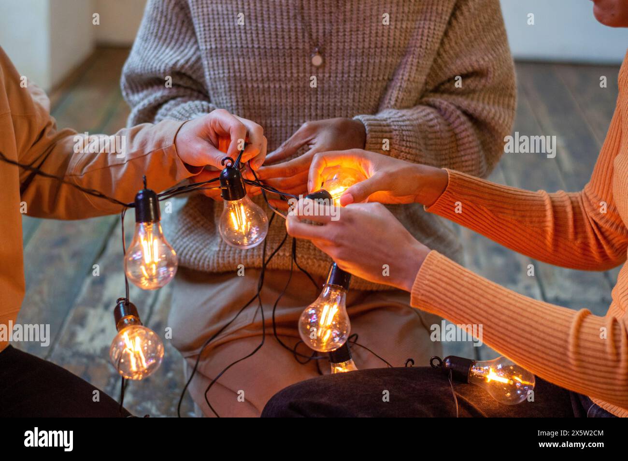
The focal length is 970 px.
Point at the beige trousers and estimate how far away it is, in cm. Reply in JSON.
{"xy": [272, 358], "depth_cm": 128.5}
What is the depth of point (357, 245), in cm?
103.6
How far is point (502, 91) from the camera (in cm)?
134.9
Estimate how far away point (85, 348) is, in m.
1.555
